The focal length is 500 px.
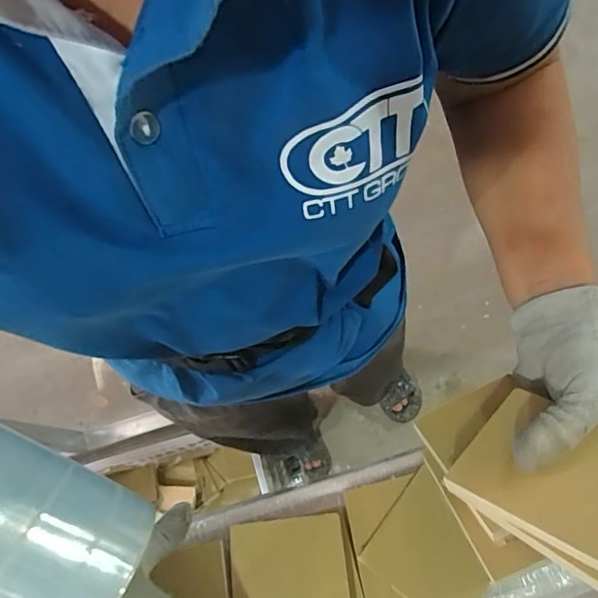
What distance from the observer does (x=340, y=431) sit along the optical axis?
1.248 metres

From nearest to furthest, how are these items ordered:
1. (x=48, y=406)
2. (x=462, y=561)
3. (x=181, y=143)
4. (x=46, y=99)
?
(x=46, y=99) → (x=181, y=143) → (x=462, y=561) → (x=48, y=406)

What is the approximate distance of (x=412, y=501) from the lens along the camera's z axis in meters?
0.335

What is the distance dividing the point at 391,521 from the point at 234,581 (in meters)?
0.117

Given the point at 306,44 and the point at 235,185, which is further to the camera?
the point at 235,185

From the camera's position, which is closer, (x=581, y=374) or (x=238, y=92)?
(x=238, y=92)

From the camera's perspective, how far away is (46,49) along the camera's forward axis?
19.6 cm

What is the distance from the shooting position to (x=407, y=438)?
121.1 cm

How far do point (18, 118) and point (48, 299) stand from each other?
80mm

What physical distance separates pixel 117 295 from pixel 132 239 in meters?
0.032

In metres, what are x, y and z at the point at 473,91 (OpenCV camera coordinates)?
(0.125, -0.143, 0.365)

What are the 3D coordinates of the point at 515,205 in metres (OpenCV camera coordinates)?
(0.145, -0.061, 0.329)

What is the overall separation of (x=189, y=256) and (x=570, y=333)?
0.214 meters

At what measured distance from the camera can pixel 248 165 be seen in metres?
0.241

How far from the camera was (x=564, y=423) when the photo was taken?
0.773 ft

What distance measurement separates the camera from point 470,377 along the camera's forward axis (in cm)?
125.0

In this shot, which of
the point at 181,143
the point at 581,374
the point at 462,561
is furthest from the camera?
the point at 462,561

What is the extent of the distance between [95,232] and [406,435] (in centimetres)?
110.1

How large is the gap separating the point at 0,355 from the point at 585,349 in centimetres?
147.8

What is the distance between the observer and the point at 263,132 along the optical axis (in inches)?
9.08

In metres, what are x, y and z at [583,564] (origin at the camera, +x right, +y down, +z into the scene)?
(0.135, 0.126, 0.203)

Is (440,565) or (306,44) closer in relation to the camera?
(306,44)

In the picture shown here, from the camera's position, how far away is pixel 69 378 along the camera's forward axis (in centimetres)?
134.9
